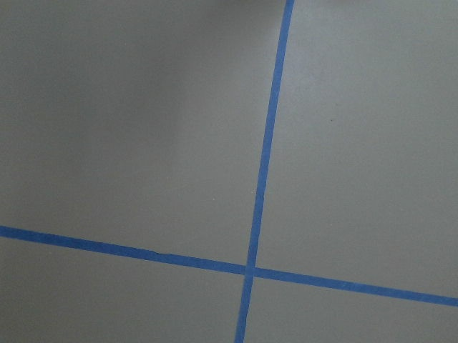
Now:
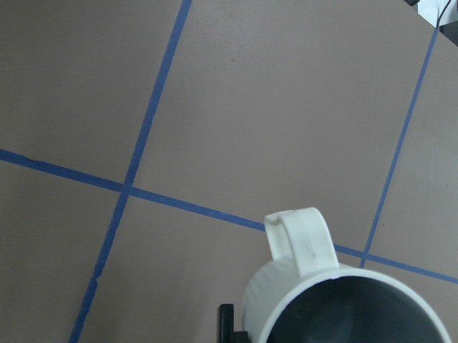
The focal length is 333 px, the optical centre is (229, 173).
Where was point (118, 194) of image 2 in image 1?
[243, 277]
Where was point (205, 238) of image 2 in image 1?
[342, 316]
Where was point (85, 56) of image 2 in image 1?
[195, 147]
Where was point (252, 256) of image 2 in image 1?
[401, 332]
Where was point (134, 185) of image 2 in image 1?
[257, 265]
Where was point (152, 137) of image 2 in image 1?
[267, 212]
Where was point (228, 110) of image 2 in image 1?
[338, 170]
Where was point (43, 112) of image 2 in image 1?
[165, 206]
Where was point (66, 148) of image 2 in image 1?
[189, 238]
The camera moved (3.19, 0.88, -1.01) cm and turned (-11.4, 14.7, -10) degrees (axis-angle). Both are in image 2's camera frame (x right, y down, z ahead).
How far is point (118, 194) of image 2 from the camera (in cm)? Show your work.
Match in image 1: (243, 277)
Lens distortion: small
Corrected for the turn = (243, 277) rotated by (11.4, -14.7, 10) degrees = (145, 203)
Parallax in x = 145 - 118 = 27 px
Pixels from centre = 145 - 229 = -84 px
Depth = (focal length * move right - pixels from centre * move ahead) / parallax = (333 * 3.19 - (-84) * (-1.01)) / 27 = (1062.27 - 84.84) / 27 = 977.43 / 27 = 36.2 cm
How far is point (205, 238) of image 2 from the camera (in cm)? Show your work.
Match in image 1: (342, 316)
Lens distortion: small
Corrected for the turn = (342, 316) rotated by (11.4, -14.7, 10) degrees = (231, 247)
Parallax in x = 231 - 205 = 26 px
Pixels from centre = 231 - 229 = 2 px
Depth = (focal length * move right - pixels from centre * move ahead) / parallax = (333 * 3.19 - 2 * (-1.01)) / 26 = (1062.27 - (-2.02)) / 26 = 1064.29 / 26 = 40.9 cm
